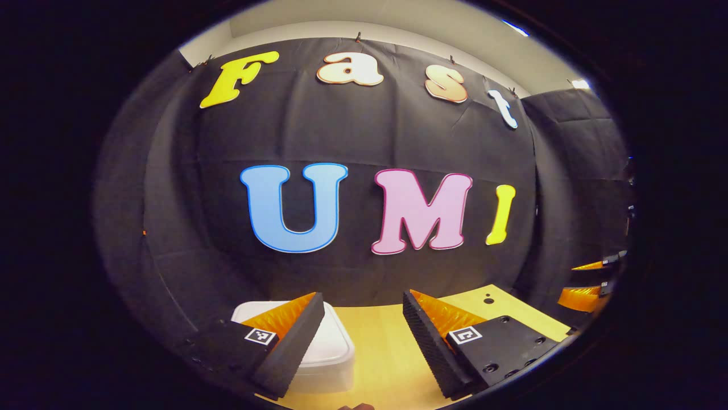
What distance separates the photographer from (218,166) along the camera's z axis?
460mm

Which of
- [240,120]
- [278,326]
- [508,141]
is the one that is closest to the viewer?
[278,326]

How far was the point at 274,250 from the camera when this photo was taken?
1.874 feet

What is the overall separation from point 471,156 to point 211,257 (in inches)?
44.48

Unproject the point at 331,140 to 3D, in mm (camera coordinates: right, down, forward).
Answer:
(-103, -247, 531)

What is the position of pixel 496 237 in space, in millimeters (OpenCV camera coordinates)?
(592, 141, 651)

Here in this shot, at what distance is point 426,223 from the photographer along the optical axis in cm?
60.4

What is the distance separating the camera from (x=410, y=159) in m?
0.57

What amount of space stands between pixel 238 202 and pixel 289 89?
47.9 cm

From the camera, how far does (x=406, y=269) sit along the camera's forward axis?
0.64 metres

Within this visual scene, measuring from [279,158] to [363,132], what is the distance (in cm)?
28.2

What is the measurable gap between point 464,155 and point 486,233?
37.7cm

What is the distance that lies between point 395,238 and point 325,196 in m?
0.28

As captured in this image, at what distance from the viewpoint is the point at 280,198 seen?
527mm

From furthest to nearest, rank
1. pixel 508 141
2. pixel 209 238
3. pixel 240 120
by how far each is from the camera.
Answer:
pixel 508 141, pixel 209 238, pixel 240 120

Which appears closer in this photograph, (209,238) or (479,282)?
(209,238)

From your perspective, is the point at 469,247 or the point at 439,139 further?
the point at 469,247

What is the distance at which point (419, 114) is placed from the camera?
0.55 metres

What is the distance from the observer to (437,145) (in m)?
0.57

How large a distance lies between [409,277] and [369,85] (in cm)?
84.0

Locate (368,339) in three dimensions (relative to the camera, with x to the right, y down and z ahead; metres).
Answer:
(0.015, 0.518, 0.485)

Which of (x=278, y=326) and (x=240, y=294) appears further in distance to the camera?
(x=240, y=294)

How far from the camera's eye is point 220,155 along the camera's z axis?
0.45 metres
